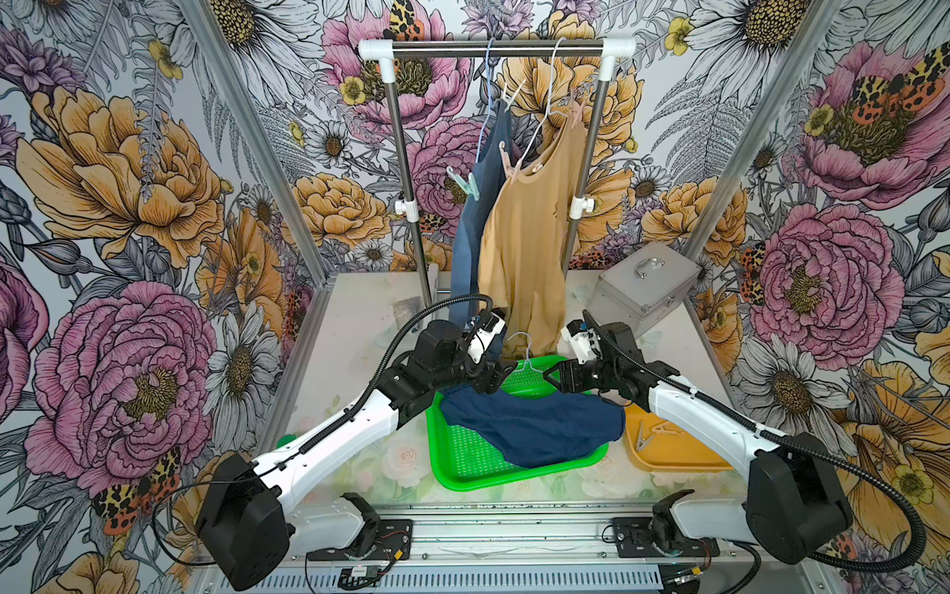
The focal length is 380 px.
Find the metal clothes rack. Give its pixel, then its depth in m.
(386, 51), 0.590 m
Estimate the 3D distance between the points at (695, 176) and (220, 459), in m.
1.339
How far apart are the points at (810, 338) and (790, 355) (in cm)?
6.8
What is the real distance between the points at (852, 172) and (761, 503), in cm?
64.1
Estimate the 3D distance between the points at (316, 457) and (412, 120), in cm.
77.5
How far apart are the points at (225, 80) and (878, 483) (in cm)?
123.1
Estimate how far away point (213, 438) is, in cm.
78.0
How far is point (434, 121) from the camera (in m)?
0.906
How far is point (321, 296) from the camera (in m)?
1.214
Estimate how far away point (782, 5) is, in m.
0.738
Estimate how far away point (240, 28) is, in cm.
75.9
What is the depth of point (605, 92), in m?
0.650
